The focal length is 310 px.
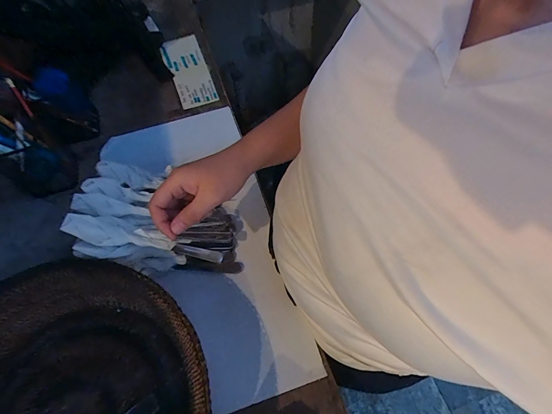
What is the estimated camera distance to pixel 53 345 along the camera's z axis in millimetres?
353

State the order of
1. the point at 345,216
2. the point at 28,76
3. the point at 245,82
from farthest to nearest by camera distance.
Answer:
the point at 245,82 → the point at 28,76 → the point at 345,216

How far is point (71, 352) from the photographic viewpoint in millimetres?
351

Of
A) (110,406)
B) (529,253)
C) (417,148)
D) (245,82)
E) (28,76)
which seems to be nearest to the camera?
(529,253)

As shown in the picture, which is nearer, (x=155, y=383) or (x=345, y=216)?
(x=345, y=216)

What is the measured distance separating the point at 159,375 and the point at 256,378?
0.350 ft

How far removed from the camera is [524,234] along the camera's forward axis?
0.12 metres

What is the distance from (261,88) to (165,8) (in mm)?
658

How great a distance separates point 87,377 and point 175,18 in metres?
0.70

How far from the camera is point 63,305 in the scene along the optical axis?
1.221 feet

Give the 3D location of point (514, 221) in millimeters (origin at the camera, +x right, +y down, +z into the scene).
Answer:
(96, 6, 124)

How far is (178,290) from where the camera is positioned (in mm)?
397

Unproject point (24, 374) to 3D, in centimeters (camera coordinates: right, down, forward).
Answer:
(-28.1, 18.7, 34.2)

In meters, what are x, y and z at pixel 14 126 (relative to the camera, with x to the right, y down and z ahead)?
(-0.358, -0.110, 0.420)

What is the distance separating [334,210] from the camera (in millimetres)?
206

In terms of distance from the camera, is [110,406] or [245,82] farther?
[245,82]

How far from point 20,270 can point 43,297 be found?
0.11 m

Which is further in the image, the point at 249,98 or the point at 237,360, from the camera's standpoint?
the point at 249,98

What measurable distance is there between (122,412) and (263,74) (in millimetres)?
1242

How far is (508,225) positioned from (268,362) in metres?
0.30

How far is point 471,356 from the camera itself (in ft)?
0.46

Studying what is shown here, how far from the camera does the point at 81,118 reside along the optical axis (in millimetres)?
500

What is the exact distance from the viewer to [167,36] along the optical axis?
640mm
